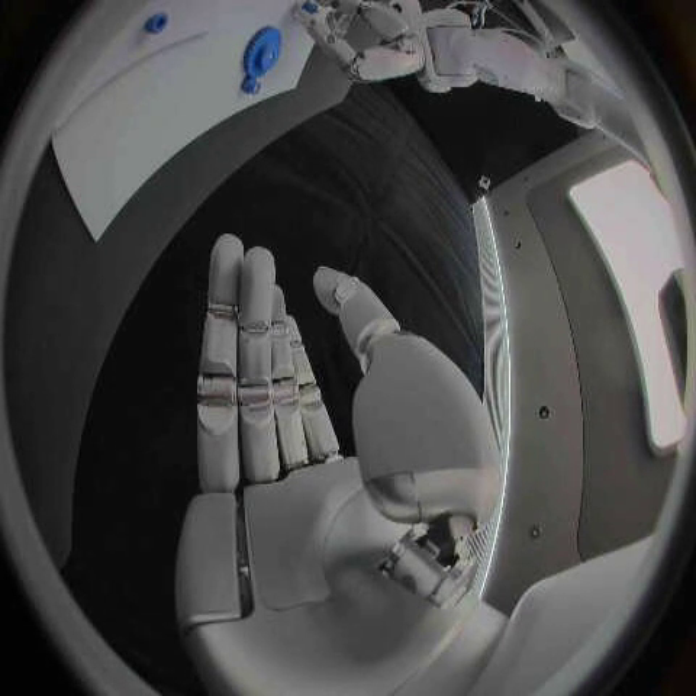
Input: Estimate, in the real 3D scene, the distance from the point at (224, 177) to the point at (303, 245). A rough figure will do. Use a full sentence.
Output: The distance of the point at (224, 177) from the point at (303, 245) is about 19 cm.
Input: Calculate the distance from the point at (197, 232) to the point at (279, 260). A rough figure will do. Use a full sentence.
Output: The straight-line distance between the point at (197, 232) and the point at (279, 260) is 15 cm.
Input: Depth of the point at (192, 212) from the viewer? A rough figure will do. Use a full sentence.
Output: The point at (192, 212) lies at roughly 24 cm from the camera.
Input: Depth of the point at (197, 232) from the viewer? A rough figure will do. Use a full sentence.
Output: From the viewpoint of this photo, the point at (197, 232) is 25 cm away.
Input: camera to the point at (279, 260) distance pls
A rough figure will do. Use a full sentence.
Output: Measured from the camera, the point at (279, 260) is 32 cm away.
Input: Let me know whether the point at (254, 154) is farther from the camera than 60 cm. Yes or no?
Output: No.
